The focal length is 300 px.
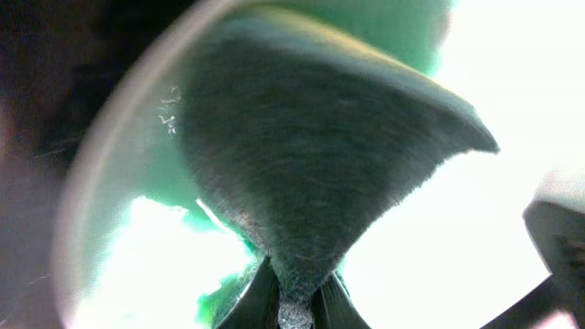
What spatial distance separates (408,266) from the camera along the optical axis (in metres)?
0.141

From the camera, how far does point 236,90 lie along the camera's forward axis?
76 mm

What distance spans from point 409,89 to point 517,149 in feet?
0.210

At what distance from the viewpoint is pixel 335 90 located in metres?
0.081

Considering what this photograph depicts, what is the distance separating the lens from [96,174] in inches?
2.95

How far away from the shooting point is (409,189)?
113 millimetres

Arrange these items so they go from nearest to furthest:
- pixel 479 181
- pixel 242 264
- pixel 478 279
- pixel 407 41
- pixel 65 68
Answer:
pixel 65 68, pixel 407 41, pixel 242 264, pixel 479 181, pixel 478 279

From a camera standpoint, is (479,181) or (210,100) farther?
(479,181)

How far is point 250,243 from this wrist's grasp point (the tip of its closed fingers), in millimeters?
16

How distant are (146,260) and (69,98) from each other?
2.07 inches

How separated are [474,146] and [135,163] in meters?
0.115

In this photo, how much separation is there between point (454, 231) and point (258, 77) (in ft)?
0.381

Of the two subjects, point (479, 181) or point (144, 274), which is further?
point (479, 181)

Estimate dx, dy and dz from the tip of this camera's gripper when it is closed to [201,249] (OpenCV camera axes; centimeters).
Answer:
(-2.9, -0.6, 0.1)

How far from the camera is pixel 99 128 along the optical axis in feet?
0.228

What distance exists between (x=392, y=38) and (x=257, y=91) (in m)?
0.040

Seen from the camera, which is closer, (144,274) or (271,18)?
(271,18)

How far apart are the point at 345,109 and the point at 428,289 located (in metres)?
0.123

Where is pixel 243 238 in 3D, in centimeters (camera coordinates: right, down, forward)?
(-1.7, 2.4, 9.6)

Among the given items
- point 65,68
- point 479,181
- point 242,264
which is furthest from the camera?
point 479,181

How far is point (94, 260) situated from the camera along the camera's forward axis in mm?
86

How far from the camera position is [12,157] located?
0.214 feet

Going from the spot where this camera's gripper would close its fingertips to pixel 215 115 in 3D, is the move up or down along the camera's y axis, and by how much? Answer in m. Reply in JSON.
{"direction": "up", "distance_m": 0.047}

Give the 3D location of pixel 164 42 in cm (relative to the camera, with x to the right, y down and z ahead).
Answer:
(-2.9, -2.7, 6.5)

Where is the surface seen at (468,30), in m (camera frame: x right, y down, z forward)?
(0.050, -0.039, 0.085)

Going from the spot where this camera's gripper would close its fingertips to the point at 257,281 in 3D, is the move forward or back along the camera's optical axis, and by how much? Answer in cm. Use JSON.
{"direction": "back", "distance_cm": 2.2}

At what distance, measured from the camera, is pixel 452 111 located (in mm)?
99
